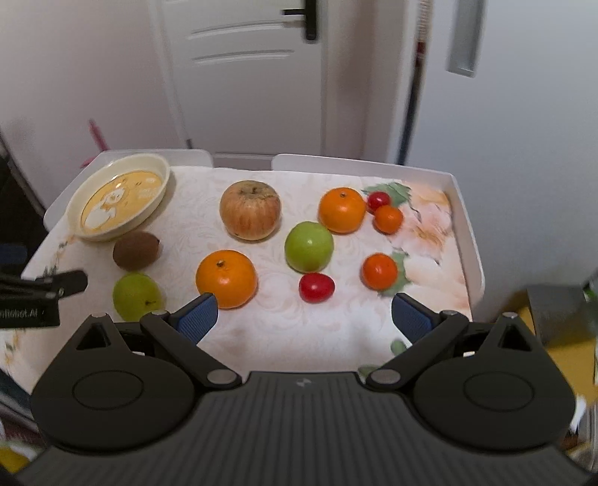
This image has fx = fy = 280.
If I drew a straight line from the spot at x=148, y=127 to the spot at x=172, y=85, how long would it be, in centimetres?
26.1 cm

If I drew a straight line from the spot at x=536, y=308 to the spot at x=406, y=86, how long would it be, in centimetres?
70.5 cm

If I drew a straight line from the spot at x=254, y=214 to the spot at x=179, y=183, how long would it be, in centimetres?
20.9 cm

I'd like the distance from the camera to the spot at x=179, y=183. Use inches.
16.9 in

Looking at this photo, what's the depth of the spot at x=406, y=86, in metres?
0.363 m

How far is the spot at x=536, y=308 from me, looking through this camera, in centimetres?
56.5 cm

